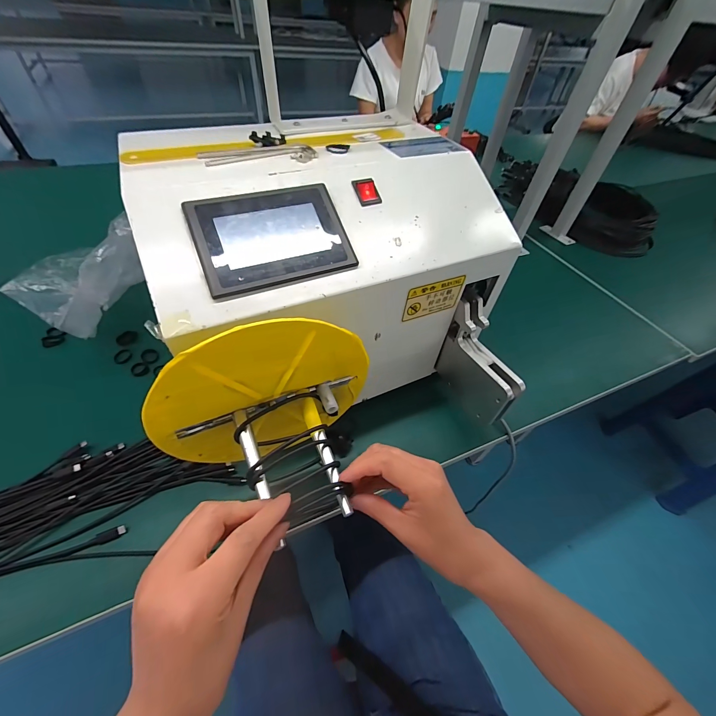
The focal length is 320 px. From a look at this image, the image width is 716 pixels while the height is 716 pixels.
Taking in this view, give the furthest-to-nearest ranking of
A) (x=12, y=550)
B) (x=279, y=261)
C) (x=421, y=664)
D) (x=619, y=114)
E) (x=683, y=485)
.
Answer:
(x=683, y=485)
(x=619, y=114)
(x=421, y=664)
(x=12, y=550)
(x=279, y=261)

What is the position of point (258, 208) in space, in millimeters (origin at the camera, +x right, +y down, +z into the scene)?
(-95, -143, 302)

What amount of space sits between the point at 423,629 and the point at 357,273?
508mm

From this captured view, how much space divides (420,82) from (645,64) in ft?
3.297

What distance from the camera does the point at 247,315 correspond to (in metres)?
0.276

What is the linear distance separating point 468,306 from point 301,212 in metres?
0.227

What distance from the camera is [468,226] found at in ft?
1.201

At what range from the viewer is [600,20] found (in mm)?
524

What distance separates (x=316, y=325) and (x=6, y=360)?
43.46 inches

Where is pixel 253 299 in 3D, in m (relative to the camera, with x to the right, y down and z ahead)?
(-0.093, -0.052, 0.281)

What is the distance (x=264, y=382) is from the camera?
27.7cm

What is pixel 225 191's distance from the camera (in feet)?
0.991

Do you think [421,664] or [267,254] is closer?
[267,254]

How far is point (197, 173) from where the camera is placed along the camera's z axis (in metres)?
0.313

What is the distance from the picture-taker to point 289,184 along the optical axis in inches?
12.75

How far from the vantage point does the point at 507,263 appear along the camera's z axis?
0.390 meters

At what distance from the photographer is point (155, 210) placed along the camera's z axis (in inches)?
11.03

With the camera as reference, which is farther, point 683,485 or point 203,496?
point 683,485

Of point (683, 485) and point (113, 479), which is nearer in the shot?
point (113, 479)

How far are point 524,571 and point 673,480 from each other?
1277mm

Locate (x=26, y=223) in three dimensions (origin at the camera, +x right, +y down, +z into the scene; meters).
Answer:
(-1.201, -0.485, 1.146)

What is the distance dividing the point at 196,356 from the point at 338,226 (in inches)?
7.37

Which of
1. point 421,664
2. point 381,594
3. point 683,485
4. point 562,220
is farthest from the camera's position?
point 683,485
